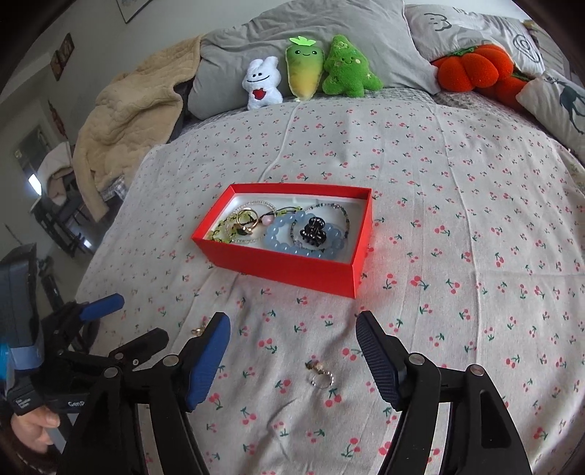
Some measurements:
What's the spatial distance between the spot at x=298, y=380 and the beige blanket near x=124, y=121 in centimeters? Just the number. 111.3
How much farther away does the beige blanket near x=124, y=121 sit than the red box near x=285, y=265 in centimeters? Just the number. 43.7
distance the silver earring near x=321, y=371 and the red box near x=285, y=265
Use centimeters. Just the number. 9.6
